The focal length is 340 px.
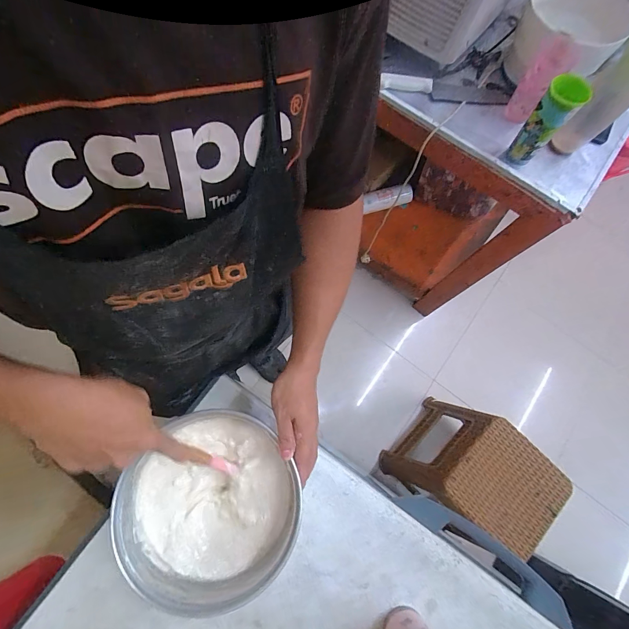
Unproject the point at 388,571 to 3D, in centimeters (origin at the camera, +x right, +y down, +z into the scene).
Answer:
(11.7, 40.4, 53.0)

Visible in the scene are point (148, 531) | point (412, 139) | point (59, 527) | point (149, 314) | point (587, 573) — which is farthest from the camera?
point (587, 573)

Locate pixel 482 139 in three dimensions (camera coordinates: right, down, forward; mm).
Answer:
(435, -453, 876)

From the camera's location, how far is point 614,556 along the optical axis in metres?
1.30

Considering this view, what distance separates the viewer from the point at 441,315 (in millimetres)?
2090

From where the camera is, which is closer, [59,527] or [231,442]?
[231,442]

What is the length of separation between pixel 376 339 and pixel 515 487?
36.46 inches

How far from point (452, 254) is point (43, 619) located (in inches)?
64.01

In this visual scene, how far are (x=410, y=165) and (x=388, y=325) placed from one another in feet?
3.17

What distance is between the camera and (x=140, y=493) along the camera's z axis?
18.59 inches

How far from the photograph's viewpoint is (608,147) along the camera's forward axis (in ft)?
2.80

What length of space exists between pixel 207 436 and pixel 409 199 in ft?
4.60

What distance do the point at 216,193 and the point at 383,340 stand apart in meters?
1.56

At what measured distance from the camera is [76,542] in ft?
3.29

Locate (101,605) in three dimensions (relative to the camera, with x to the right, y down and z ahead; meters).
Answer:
(-0.314, 0.429, 0.498)

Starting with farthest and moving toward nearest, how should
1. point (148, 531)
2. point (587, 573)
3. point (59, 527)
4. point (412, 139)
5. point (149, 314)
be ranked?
point (587, 573) > point (59, 527) > point (412, 139) > point (148, 531) > point (149, 314)

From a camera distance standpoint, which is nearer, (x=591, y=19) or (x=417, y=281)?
(x=591, y=19)

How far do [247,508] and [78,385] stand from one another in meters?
0.30

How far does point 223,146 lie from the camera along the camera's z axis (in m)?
0.21

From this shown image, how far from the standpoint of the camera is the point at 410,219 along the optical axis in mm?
1663

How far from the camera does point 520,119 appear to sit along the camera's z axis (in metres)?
0.79

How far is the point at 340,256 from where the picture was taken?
1.463ft
